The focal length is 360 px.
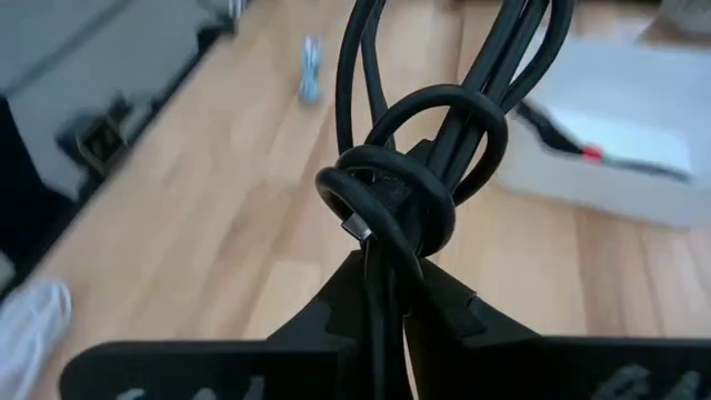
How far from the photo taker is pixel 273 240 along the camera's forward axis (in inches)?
12.57

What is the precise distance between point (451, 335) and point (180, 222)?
32.0 centimetres

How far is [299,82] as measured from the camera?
1.468 ft

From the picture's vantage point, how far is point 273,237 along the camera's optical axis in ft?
1.055

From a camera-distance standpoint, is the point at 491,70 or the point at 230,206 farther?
the point at 230,206

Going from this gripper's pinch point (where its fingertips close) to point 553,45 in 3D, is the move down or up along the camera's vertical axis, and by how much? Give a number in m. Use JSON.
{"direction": "up", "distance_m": 0.065}

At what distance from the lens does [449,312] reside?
0.069 meters

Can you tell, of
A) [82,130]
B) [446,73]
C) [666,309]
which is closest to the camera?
[666,309]

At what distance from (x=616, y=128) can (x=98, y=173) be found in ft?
1.737

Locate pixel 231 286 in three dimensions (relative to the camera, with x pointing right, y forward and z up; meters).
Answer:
(-0.097, 0.297, -0.068)

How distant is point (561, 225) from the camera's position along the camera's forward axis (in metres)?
0.316

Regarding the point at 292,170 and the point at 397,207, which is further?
the point at 292,170

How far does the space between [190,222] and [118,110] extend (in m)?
0.161

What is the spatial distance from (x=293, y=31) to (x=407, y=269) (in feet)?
1.688

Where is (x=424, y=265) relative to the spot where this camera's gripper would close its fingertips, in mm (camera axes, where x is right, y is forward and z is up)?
(8, -16, 3)

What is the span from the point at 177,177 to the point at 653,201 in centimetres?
42.6

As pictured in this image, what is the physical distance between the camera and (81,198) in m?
0.352

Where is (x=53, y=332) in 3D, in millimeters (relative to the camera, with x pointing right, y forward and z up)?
(-220, 268, -97)

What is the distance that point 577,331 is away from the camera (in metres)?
0.265

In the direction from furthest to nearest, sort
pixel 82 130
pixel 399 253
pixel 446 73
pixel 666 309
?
pixel 446 73 → pixel 82 130 → pixel 666 309 → pixel 399 253

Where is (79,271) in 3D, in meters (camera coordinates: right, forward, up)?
(-0.232, 0.309, -0.059)

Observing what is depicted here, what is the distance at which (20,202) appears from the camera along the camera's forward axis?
0.342 m

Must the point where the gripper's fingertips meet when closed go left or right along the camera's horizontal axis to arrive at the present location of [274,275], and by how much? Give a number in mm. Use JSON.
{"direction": "left", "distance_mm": 73}

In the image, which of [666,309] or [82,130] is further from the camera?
[82,130]

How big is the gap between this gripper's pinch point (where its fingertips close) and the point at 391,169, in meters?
0.035

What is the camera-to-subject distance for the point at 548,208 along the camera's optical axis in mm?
326
